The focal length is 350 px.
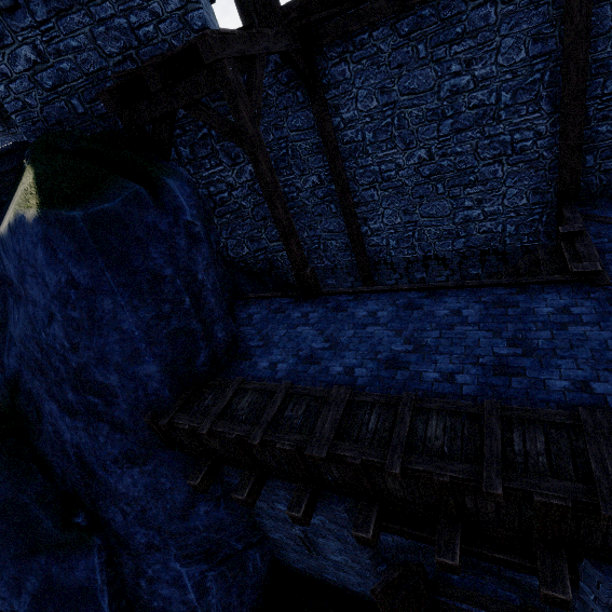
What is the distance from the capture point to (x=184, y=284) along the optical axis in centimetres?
638

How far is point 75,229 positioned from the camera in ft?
19.3

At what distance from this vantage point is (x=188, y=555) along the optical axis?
7.31 metres

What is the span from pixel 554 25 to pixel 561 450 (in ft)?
24.3

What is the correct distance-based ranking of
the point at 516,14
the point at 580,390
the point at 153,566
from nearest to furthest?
the point at 580,390 < the point at 516,14 < the point at 153,566

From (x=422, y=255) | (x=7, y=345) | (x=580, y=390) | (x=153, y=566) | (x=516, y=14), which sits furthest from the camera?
(x=422, y=255)

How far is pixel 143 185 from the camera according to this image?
658 centimetres

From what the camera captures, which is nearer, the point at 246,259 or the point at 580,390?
the point at 580,390

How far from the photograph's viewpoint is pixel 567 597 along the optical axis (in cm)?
331

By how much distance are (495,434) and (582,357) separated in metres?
1.69

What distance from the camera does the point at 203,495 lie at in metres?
6.81

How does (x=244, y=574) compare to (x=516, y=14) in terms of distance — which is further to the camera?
(x=244, y=574)

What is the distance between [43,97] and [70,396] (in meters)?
6.61

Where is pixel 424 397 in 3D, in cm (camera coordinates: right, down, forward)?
(160, 123, 463)

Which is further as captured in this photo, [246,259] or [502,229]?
[246,259]

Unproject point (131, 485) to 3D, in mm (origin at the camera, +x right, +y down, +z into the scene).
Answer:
(-3408, 3499, 6921)

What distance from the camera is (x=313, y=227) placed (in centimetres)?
1079

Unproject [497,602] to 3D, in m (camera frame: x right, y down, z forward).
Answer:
(3.57, 5.52, 6.48)

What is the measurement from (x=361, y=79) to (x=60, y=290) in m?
7.69

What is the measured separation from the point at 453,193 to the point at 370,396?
20.2 ft

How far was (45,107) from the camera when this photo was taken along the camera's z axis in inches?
309

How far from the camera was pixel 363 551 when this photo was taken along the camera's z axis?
561 cm

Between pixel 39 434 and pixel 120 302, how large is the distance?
13.6ft
